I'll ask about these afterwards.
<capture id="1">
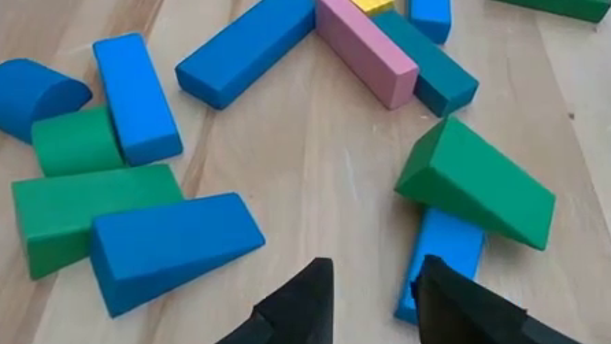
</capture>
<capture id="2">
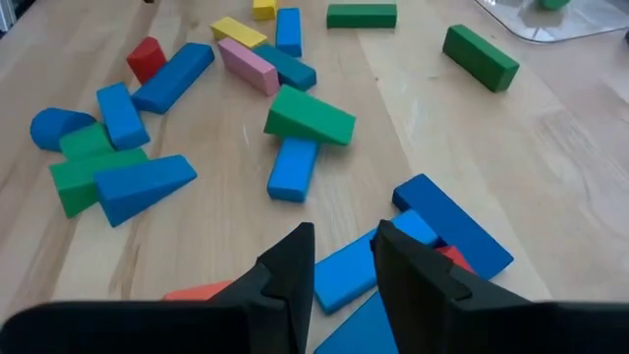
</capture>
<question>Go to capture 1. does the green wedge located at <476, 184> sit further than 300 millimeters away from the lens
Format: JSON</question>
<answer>{"answer": false}</answer>
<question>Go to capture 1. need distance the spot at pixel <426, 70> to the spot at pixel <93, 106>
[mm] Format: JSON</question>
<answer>{"answer_mm": 170}</answer>
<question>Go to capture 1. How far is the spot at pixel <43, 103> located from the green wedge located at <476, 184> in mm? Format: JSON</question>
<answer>{"answer_mm": 192}</answer>
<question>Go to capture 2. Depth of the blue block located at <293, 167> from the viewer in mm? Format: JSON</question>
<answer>{"answer_mm": 216}</answer>
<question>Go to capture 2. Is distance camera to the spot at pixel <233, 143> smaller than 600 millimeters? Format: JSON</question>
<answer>{"answer": true}</answer>
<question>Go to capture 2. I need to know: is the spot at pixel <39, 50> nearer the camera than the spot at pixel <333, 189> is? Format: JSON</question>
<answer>{"answer": false}</answer>
